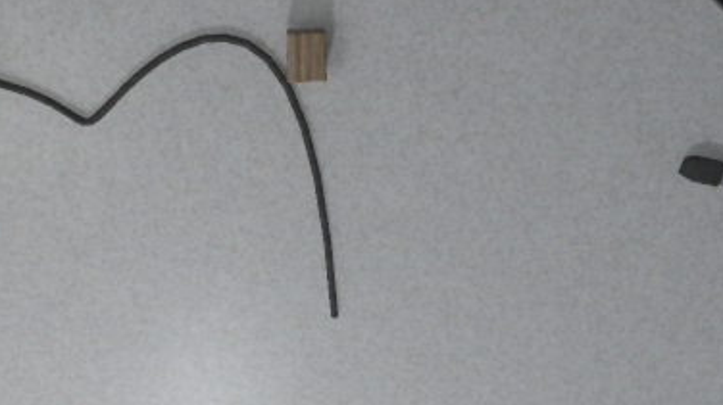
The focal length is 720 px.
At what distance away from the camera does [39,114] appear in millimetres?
392

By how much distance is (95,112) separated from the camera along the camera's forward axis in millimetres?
395

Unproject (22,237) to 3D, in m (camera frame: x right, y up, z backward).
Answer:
(-0.205, -0.021, -0.415)

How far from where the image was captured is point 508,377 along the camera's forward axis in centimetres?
48.5

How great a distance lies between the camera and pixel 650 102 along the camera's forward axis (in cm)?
43.0

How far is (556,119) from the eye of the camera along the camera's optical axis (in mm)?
427

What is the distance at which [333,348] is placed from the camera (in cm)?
46.4

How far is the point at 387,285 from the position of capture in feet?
1.484

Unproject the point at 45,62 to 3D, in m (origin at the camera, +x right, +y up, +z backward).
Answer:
(-0.174, 0.078, -0.383)

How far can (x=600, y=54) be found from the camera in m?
0.417

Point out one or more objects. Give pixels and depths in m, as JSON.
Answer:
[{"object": "block", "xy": [306, 54], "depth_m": 0.379}, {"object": "plug", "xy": [710, 171], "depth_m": 0.439}]
